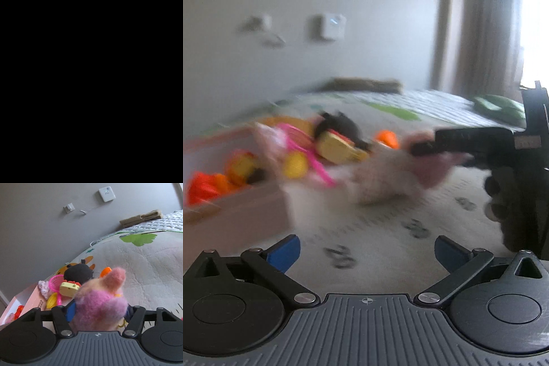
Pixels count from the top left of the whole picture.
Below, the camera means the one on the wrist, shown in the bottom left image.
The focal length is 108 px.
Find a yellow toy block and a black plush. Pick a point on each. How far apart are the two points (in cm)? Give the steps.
Yellow toy block: pixel (69, 288), depth ~ 25.6 cm
Black plush: pixel (78, 272), depth ~ 27.7 cm
Offset across the image ~ 4.4 cm
Depth offset = 27.7 - 25.6 = 2.1 cm
Total distance = sqrt(offset across the image**2 + depth offset**2) = sqrt(4.4**2 + 2.1**2) = 4.9 cm
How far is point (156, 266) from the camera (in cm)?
20.7
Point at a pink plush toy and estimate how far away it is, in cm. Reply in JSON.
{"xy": [102, 299], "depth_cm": 10.5}
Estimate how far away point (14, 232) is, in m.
0.841
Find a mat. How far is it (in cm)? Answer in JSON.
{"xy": [161, 264], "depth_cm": 20.0}
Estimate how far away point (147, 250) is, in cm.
25.9
